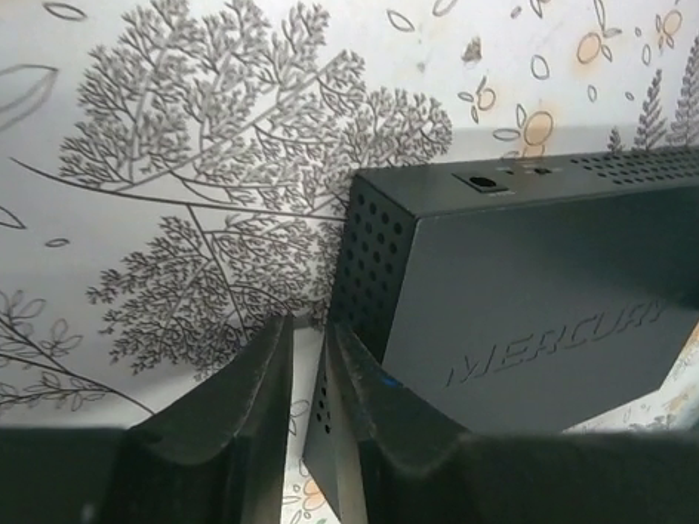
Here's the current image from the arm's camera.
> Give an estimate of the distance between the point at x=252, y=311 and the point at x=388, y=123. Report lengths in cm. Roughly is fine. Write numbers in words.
six centimetres
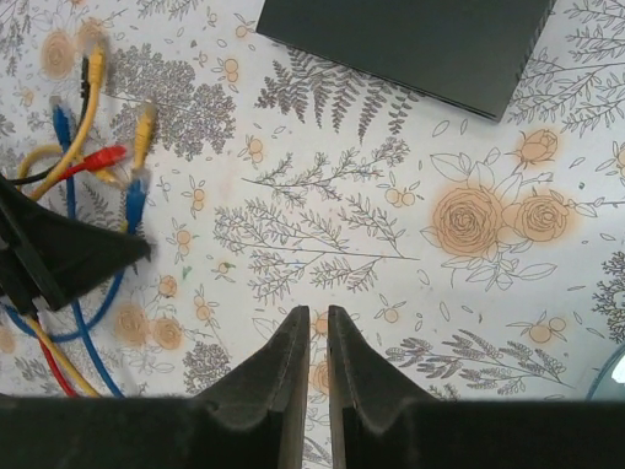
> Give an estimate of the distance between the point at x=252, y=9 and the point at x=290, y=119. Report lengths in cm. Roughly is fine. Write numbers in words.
eight centimetres
